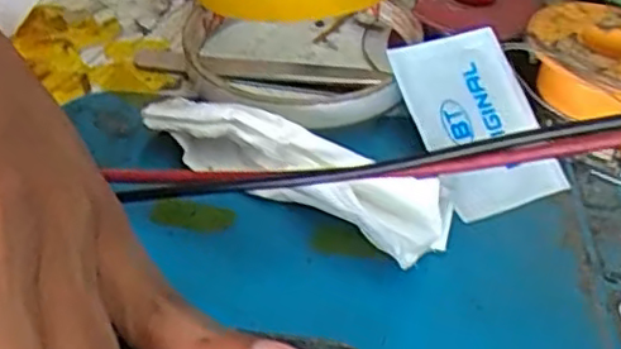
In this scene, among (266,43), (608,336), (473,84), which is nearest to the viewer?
(608,336)

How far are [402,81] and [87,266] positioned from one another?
12.4cm

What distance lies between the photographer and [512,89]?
247mm

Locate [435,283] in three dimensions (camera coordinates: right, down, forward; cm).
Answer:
(3.4, 3.0, 20.6)

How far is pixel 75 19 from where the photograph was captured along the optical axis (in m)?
0.288

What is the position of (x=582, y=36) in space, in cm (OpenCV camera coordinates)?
(9.2, -4.7, 25.4)

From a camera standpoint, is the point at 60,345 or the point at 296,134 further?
the point at 296,134

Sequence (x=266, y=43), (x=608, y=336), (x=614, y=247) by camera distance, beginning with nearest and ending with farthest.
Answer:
1. (x=608, y=336)
2. (x=614, y=247)
3. (x=266, y=43)

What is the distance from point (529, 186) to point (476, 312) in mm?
51

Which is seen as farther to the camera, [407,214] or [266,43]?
[266,43]

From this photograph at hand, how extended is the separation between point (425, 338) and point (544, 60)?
10.2 centimetres

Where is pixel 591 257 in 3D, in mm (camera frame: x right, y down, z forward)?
(80, 24, 215)

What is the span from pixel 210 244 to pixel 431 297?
62 millimetres

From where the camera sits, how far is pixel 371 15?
11.71 inches

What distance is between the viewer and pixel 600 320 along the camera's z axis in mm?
200

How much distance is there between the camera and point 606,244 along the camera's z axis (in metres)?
0.220

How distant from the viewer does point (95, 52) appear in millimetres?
273

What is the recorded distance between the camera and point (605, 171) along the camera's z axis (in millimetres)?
239

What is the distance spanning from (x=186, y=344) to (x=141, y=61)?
0.143m

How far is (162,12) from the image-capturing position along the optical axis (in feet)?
0.976

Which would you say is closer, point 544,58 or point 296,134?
point 296,134

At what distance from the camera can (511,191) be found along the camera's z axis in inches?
9.07
